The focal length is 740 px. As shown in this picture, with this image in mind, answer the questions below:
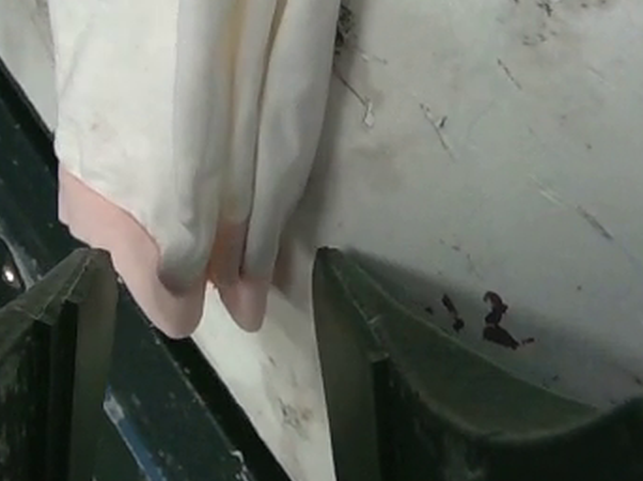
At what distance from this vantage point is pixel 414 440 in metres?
0.069

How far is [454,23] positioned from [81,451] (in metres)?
0.090

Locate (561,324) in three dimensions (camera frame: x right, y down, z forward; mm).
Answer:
(36, 12, 118)

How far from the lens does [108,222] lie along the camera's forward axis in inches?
6.77

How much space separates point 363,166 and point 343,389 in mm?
42

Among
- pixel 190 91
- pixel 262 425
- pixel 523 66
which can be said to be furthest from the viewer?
pixel 262 425

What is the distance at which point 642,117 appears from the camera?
9.7cm

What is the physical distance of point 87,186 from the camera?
17.3cm

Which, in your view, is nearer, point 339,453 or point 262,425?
point 339,453

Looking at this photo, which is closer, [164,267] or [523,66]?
[523,66]

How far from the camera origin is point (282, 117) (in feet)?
0.438

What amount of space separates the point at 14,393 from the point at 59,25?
0.337ft

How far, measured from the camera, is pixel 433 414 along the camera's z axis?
0.224 ft

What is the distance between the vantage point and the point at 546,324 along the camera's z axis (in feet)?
0.396

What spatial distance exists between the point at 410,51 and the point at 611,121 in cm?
3.4

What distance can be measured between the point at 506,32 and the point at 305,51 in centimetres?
3.6

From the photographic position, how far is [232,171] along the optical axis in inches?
5.56

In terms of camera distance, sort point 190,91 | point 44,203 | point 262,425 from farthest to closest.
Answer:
point 44,203
point 262,425
point 190,91

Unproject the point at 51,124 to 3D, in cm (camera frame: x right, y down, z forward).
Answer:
(-9.1, -3.9, 23.8)

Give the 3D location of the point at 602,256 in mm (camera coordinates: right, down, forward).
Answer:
(39, 2, 109)

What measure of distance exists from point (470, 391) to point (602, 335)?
43 millimetres

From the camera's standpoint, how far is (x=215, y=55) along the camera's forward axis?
0.411 ft
